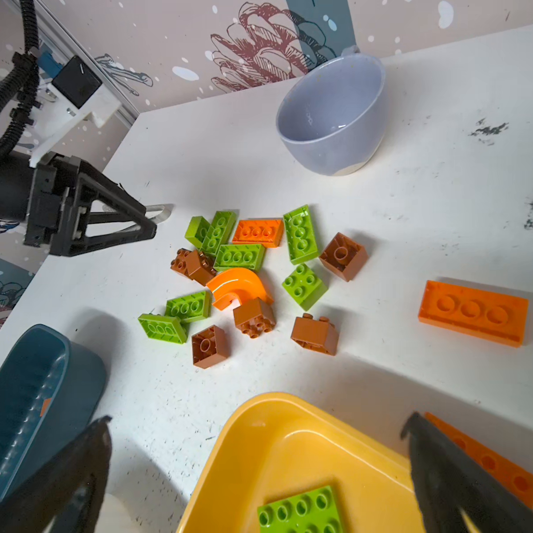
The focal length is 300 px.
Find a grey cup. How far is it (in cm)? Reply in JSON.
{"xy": [334, 108], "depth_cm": 36.3}
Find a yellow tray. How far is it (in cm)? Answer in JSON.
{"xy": [283, 450], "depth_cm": 25.0}
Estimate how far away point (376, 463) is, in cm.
21.4
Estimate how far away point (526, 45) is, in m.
0.314
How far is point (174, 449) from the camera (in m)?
0.305
